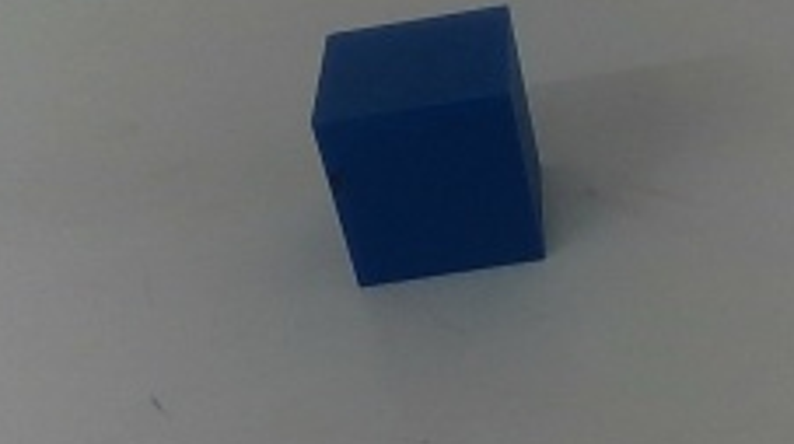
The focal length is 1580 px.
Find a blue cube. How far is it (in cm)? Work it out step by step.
Position in the image: (431, 141)
Opposite edges: (405, 21), (447, 273)
Apparent span = √((447 - 405)² + (273 - 21)²) = 255 px
Physical span ≈ 7.0 cm
Depth = focal length × physical span / apparent span = 1580 × 7.0 / 255 = 43.4 cm
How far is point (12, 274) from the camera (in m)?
0.463
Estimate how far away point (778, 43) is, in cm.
49.9
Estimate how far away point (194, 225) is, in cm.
46.9
